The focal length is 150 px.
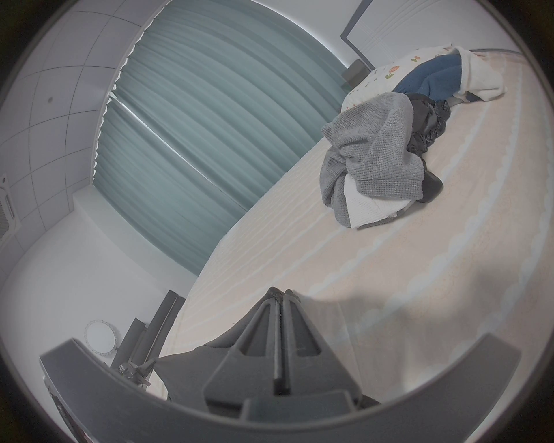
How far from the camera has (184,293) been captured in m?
1.978

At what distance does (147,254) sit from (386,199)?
2734 millimetres

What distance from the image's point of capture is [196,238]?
1.814 m

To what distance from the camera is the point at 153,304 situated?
5.252ft

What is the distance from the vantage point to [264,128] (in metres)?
1.163

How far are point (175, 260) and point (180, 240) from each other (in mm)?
523

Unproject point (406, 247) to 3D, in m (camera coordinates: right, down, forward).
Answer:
(0.150, 0.030, 0.137)

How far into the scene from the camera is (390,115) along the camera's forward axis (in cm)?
13.9

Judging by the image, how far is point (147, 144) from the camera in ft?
3.949

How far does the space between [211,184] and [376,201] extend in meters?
1.539

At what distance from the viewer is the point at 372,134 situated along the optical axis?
0.161 meters

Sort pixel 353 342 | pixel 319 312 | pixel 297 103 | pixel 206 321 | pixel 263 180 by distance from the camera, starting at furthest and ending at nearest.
1. pixel 263 180
2. pixel 297 103
3. pixel 206 321
4. pixel 319 312
5. pixel 353 342

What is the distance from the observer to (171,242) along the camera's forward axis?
1866 mm

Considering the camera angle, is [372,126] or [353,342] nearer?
[353,342]

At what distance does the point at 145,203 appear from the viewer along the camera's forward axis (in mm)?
1555

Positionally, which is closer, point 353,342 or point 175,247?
point 353,342

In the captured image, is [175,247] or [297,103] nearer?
[297,103]

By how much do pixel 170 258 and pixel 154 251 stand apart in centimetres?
27.0

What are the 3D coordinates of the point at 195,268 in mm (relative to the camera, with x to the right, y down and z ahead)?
(-1287, 746, 2138)

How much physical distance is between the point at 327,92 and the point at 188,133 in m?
1.325

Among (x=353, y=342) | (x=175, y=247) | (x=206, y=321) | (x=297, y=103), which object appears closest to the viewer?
(x=353, y=342)

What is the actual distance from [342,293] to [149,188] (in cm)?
215.4

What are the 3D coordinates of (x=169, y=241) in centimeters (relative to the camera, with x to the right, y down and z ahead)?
(-154.7, 29.0, 186.0)
